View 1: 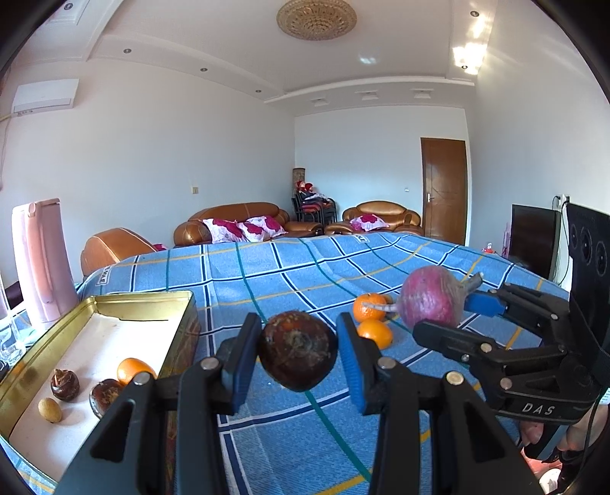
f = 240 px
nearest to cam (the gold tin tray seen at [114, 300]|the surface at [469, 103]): the gold tin tray seen at [114, 300]
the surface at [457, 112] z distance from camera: 2.89m
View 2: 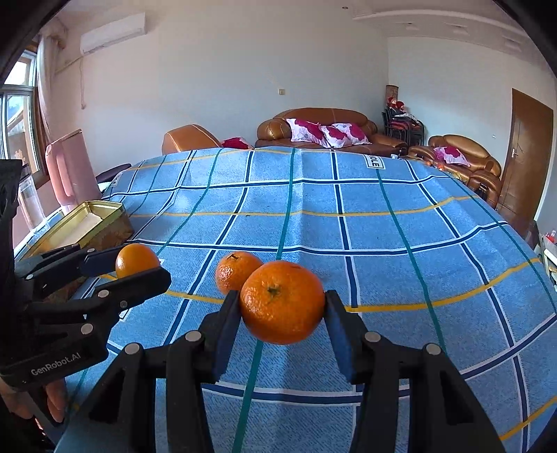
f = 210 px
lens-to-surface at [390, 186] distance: 0.32m
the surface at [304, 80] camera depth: 2.42m
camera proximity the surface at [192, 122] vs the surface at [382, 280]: the surface at [382, 280]
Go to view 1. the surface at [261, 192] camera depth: 3.84m
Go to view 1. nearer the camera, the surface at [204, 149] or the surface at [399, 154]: the surface at [204, 149]
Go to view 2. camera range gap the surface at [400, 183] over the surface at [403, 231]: 0.07m
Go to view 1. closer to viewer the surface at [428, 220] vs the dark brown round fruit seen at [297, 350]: the dark brown round fruit seen at [297, 350]
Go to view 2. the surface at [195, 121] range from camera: 2.09m
